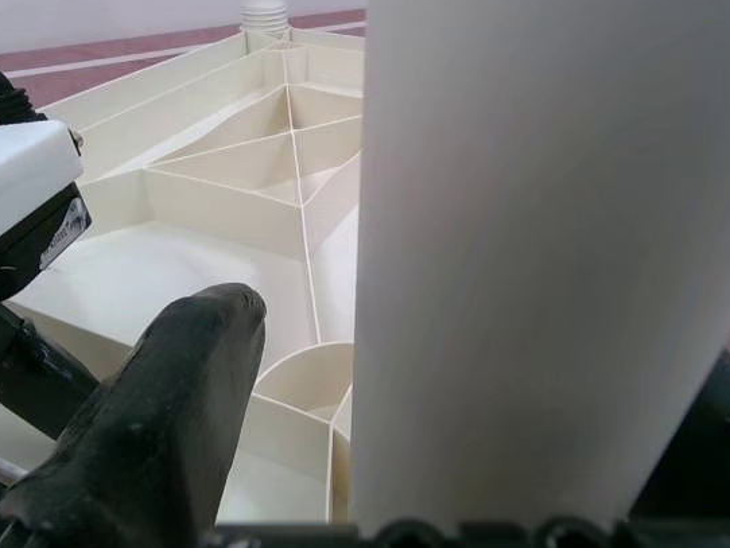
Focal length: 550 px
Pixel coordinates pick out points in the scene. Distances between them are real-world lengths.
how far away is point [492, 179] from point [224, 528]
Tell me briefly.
Best guess: 1.8 inches.

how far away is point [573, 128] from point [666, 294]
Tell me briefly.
Best guess: 0.9 inches.

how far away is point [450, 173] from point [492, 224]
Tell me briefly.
Best guess: 0.3 inches.

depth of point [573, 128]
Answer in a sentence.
It's 2.2 inches away.

